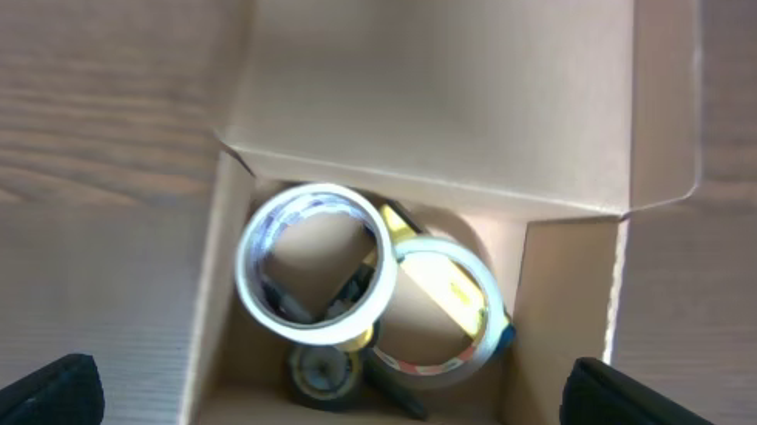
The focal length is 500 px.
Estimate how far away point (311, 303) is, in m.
0.32
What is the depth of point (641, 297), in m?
0.34
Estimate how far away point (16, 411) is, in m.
0.07
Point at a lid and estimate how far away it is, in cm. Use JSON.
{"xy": [467, 65], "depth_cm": 24.0}
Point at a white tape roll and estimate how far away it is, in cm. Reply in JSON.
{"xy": [309, 200], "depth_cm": 30.6}
